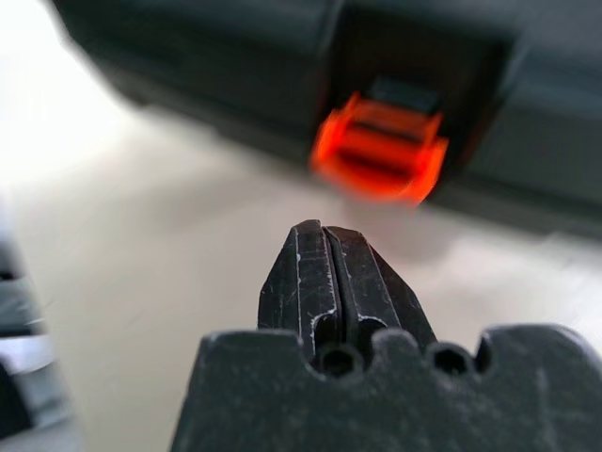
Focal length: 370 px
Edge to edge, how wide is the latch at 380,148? I'd estimate 2.9cm.
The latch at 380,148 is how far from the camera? Looks like 8.6cm.
